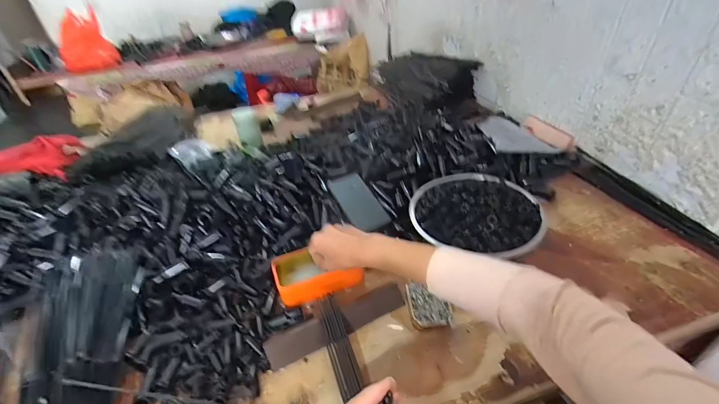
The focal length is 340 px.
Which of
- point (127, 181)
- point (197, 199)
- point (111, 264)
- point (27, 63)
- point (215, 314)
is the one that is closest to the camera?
point (215, 314)

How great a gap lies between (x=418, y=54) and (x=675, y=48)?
2.888 feet

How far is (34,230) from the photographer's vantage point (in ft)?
2.19

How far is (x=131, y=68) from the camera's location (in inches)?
77.92

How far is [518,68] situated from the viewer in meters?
0.89

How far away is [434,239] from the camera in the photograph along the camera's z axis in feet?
1.83

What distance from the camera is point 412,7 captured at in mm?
1364

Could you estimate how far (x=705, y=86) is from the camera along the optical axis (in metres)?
0.50

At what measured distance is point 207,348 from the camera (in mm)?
484

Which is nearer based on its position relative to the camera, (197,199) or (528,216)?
(528,216)

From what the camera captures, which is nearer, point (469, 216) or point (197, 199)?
point (469, 216)

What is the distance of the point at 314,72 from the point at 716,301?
1.98 metres

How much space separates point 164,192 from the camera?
2.333 ft

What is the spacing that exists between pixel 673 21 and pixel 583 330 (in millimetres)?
542

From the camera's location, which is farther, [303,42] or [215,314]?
[303,42]

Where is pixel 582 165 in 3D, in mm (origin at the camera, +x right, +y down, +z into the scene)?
(473, -77, 719)

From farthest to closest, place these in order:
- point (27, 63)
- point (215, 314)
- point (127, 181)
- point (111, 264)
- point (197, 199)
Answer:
1. point (27, 63)
2. point (127, 181)
3. point (197, 199)
4. point (111, 264)
5. point (215, 314)

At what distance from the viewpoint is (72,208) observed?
720 millimetres

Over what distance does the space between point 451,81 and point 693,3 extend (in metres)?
0.57

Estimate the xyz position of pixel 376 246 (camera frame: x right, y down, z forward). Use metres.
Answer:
(0.023, 0.062, 0.474)

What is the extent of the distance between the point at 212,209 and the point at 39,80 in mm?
1956

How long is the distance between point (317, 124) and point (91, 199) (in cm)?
60.3

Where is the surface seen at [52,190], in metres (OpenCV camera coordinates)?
(-0.706, -0.026, 0.778)
